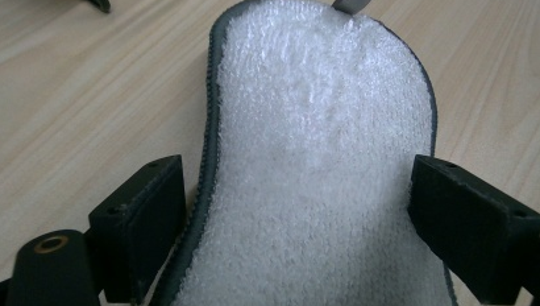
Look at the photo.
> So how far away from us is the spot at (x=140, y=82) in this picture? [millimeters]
124 millimeters or so.
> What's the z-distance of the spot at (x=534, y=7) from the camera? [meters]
That's 0.161 meters.
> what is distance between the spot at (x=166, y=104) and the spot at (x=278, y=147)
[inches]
Straight line: 2.3 inches.
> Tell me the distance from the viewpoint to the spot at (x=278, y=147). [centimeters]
Its depth is about 9.3 centimeters.
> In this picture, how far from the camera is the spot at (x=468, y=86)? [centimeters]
That's 13.7 centimeters.
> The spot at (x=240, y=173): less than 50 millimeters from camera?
No
